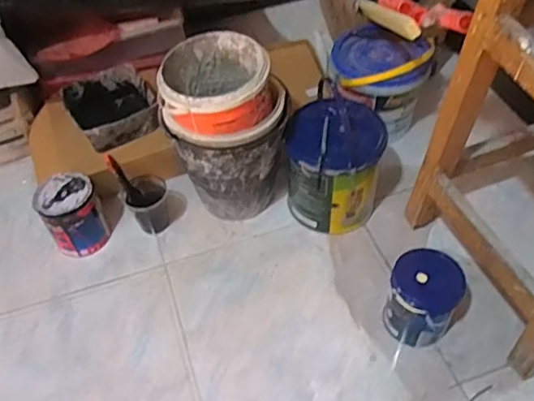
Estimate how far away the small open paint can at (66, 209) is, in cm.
103.7
